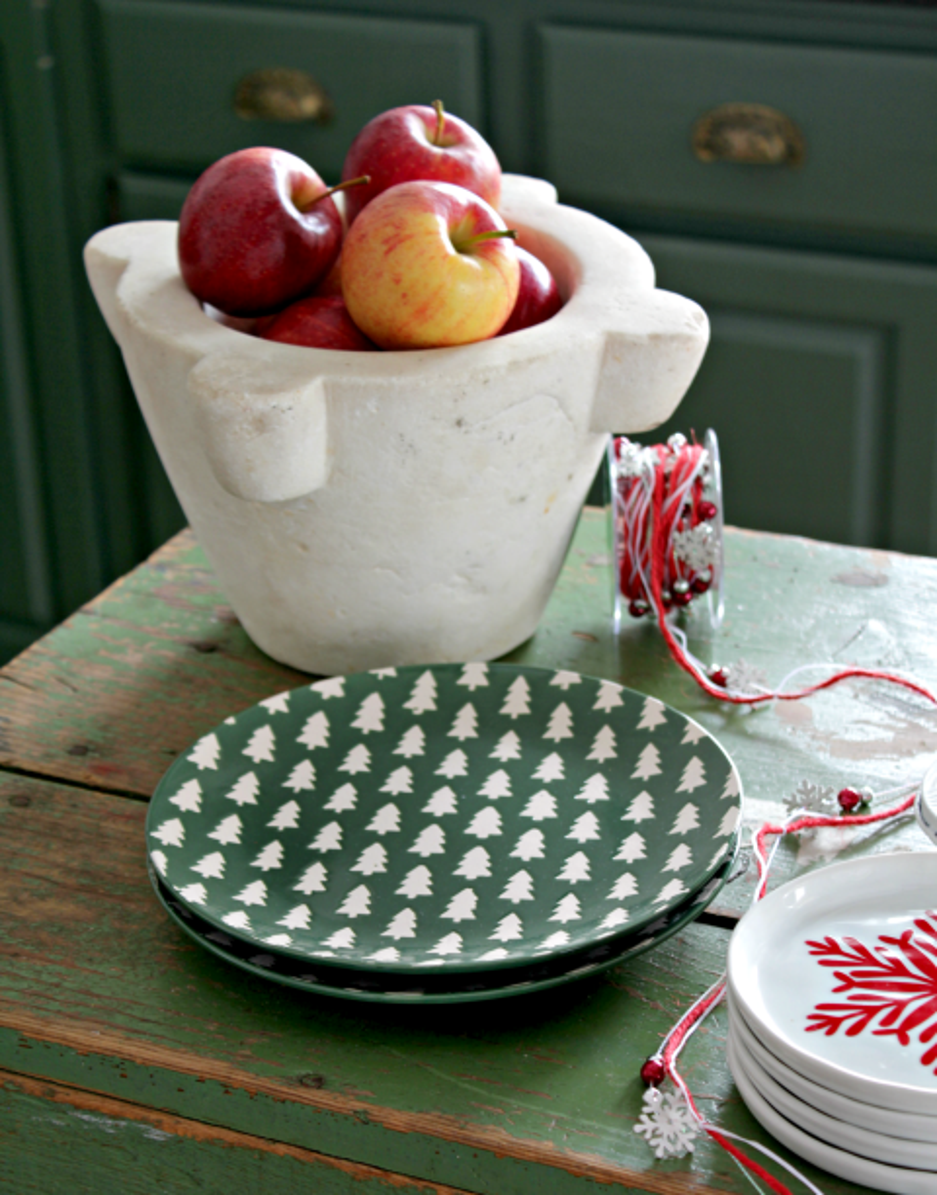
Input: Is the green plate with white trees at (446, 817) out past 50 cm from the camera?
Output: Yep.
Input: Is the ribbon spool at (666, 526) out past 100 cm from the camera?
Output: Nope.
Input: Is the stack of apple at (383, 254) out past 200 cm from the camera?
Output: Nope.
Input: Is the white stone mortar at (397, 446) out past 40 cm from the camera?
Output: Yep.
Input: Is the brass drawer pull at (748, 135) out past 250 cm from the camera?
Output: Nope.
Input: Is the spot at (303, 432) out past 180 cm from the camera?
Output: Nope.
